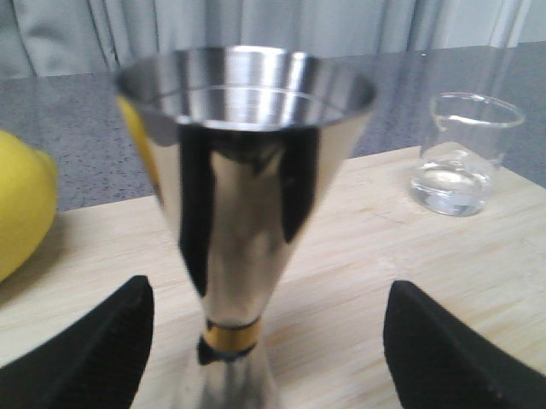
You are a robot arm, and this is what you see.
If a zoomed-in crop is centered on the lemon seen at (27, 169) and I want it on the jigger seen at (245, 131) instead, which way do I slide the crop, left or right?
right
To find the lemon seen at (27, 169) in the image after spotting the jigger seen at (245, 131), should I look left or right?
left
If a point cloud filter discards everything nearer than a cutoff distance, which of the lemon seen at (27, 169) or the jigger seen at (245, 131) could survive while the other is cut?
the lemon
